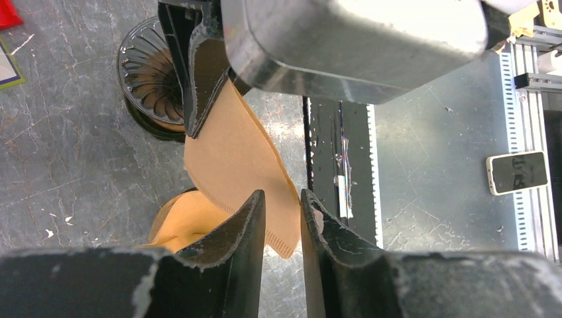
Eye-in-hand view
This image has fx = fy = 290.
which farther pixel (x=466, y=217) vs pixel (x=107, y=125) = pixel (x=466, y=217)
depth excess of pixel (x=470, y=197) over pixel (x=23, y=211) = 22.0 cm
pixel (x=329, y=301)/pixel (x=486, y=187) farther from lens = pixel (x=486, y=187)
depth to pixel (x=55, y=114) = 36.6 cm
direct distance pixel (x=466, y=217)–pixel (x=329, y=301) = 60.8 cm
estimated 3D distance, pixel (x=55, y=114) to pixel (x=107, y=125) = 6.0 cm
